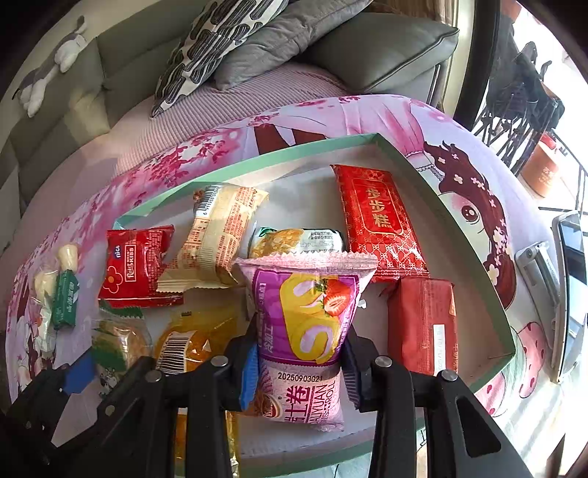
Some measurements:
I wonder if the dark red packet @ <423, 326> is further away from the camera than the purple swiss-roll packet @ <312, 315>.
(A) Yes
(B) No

(A)

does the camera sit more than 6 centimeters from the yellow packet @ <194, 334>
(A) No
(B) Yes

(B)

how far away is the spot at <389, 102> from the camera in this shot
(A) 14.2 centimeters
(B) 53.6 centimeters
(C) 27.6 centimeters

(C)

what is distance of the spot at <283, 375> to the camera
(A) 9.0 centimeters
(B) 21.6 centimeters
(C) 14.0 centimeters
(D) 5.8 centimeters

(A)

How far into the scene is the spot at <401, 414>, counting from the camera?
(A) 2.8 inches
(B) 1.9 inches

(B)

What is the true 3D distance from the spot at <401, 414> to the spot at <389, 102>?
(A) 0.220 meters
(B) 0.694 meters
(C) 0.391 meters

(C)

